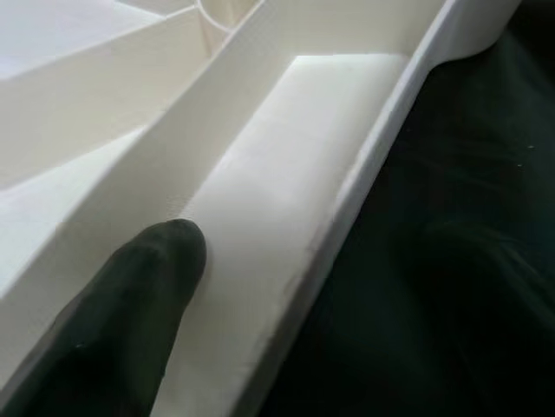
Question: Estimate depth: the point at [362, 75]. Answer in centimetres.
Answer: 15.4 centimetres

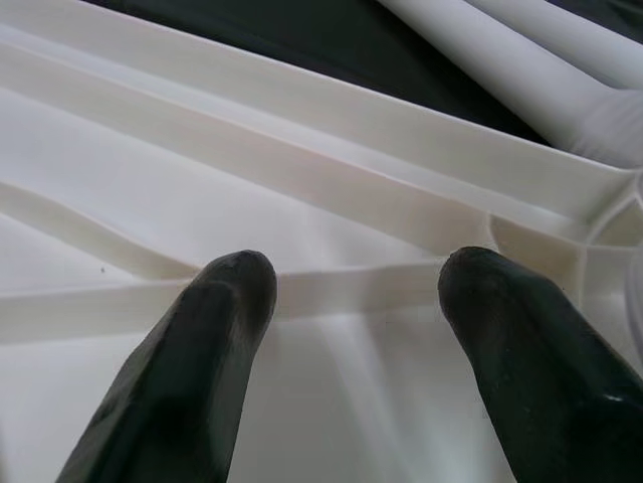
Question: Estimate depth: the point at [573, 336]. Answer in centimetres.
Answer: 6.1 centimetres

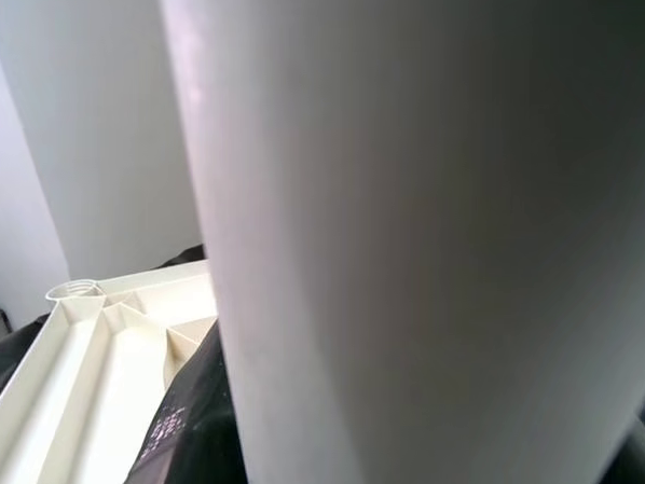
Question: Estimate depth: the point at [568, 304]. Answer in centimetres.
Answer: 6.0 centimetres

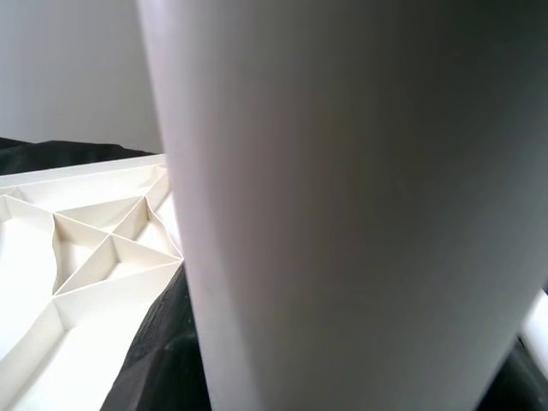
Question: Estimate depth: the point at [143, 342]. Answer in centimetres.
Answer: 6.2 centimetres

